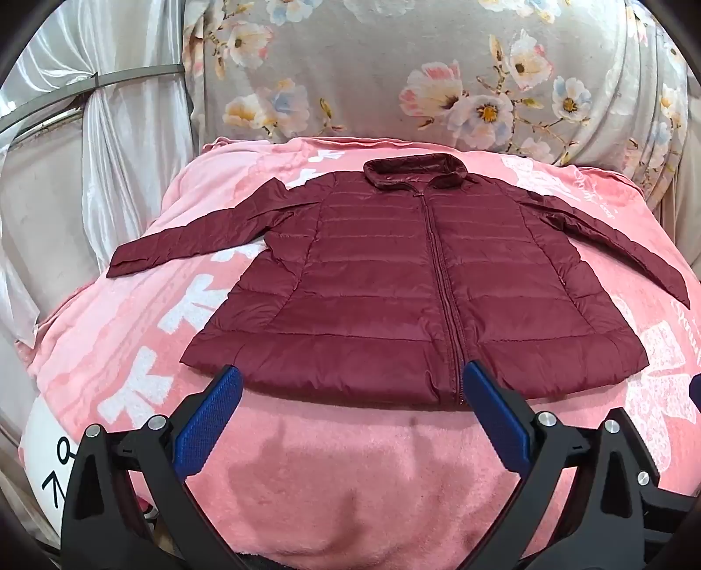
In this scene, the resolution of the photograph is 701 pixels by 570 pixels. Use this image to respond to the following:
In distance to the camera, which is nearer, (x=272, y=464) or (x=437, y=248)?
(x=272, y=464)

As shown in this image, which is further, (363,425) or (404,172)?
(404,172)

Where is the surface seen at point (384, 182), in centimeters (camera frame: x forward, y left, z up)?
(52.9, -7.1, 21.2)

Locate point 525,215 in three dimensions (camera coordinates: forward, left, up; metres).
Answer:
(0.410, -0.323, 0.128)

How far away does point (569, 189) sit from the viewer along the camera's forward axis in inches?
22.08

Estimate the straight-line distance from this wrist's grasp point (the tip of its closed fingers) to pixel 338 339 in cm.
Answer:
10.5

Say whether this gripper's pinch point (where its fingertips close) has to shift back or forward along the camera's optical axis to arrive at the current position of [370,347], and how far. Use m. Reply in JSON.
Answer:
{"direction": "forward", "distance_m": 0.091}

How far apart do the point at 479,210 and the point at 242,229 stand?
0.422 m

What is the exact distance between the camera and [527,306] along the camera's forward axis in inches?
9.59

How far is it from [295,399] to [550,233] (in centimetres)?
45.0

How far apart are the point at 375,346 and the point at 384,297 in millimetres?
72

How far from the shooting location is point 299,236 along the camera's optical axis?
401 millimetres

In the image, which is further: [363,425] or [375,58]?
[375,58]

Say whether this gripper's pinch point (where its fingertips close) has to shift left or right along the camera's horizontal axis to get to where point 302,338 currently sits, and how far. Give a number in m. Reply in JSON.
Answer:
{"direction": "left", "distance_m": 0.043}

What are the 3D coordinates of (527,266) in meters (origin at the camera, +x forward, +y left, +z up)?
(0.300, -0.233, 0.024)

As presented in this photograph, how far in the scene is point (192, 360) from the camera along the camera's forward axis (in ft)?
0.749

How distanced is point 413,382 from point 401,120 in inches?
28.90

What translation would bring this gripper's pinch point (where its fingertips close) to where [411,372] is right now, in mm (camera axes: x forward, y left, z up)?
(66, -47, -33)

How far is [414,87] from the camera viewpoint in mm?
568

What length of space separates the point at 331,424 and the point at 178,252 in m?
0.420

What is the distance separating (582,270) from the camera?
0.270m

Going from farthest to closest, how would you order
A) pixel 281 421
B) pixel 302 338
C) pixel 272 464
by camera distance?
pixel 302 338
pixel 281 421
pixel 272 464

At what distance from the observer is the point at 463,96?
56.3cm

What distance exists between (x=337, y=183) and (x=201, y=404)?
0.544m

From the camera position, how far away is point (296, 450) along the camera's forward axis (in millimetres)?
186

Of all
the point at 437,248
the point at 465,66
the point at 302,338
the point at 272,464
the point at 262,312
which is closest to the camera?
the point at 272,464

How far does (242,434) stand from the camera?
196 mm
